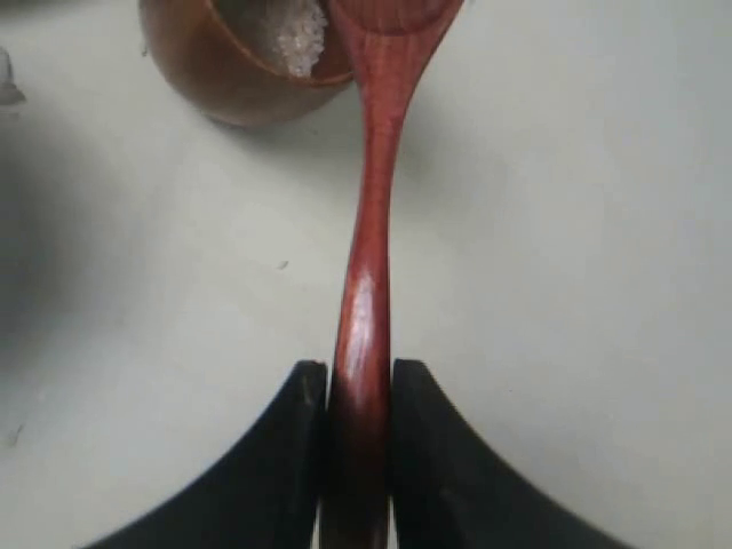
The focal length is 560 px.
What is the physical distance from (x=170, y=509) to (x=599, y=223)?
33.8 centimetres

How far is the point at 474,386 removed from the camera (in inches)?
12.23

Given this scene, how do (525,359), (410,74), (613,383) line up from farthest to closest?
1. (613,383)
2. (525,359)
3. (410,74)

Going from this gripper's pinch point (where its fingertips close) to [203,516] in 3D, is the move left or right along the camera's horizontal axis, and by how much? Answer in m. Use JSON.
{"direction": "left", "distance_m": 0.018}

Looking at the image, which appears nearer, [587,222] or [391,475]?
[391,475]

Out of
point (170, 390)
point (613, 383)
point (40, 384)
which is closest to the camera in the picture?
point (40, 384)

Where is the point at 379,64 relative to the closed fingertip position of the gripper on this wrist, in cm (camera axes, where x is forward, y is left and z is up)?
(0.6, -0.4, 7.4)

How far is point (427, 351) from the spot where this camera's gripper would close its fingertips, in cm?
17.7

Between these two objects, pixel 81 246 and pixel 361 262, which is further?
pixel 81 246

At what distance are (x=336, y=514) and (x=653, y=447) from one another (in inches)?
14.80

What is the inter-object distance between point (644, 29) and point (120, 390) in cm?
36.6

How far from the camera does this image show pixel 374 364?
103 mm

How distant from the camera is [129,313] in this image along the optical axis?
0.219 m

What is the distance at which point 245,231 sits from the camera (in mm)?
240

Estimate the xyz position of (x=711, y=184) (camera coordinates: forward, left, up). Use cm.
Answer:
(41.3, -25.2, 4.9)

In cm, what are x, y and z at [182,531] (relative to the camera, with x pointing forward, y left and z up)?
(6.1, 1.9, -3.0)

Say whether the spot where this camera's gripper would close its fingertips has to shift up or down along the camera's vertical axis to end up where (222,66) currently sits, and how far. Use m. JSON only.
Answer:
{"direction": "up", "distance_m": 0.086}

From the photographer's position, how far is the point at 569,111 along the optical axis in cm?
33.5

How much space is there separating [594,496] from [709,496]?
0.463ft

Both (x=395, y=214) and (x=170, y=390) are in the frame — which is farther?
(x=395, y=214)

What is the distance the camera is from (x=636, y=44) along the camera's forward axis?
361 mm

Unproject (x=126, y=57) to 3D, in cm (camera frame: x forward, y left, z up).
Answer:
(21.3, 8.9, 7.3)

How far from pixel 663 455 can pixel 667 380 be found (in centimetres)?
5.4

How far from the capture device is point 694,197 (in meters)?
0.404

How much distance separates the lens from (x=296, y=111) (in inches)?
7.57

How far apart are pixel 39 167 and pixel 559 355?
0.946 ft

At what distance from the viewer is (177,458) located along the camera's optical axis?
9.13 inches
